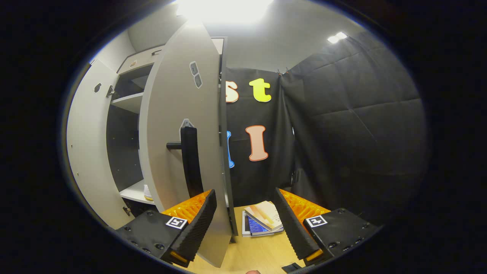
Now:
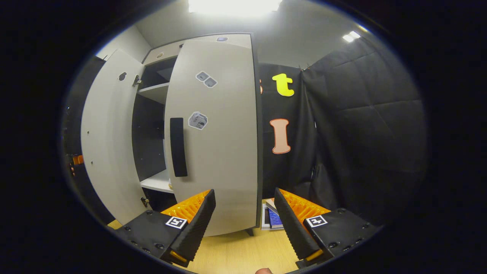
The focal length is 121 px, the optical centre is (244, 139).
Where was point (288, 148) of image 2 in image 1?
[265, 155]
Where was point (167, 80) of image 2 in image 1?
[142, 89]
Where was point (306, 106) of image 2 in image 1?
[283, 112]
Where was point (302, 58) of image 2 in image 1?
[281, 62]
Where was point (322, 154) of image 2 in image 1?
[300, 159]
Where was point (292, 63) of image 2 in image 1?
[270, 67]
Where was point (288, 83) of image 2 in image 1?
[265, 89]
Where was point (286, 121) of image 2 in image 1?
[262, 128]
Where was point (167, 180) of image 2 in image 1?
[143, 190]
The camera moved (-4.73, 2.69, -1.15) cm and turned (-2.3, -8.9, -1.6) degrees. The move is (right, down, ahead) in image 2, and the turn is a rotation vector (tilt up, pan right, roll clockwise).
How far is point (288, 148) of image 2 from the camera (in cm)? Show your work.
Same point in image 1: (265, 155)
Lens distortion: small
Corrected for the turn = (265, 155) rotated by (2.3, 8.9, 1.6) degrees = (285, 151)
Shift in x = 285 - 288 = -3 px, too small to triangulate
Depth by eye: about 97.2 cm
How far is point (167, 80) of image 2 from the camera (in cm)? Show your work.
Same point in image 1: (142, 89)
Lens distortion: too large to triangulate
Depth by eye: about 59.9 cm
